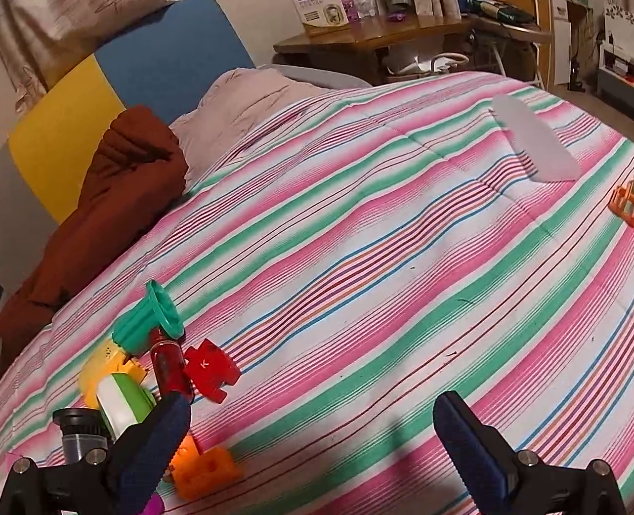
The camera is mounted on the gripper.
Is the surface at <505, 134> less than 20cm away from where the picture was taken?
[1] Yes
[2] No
2
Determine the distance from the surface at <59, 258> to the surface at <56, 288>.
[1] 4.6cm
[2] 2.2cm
1
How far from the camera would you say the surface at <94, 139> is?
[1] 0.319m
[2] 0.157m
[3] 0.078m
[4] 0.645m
4
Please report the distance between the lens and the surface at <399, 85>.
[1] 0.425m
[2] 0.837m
1
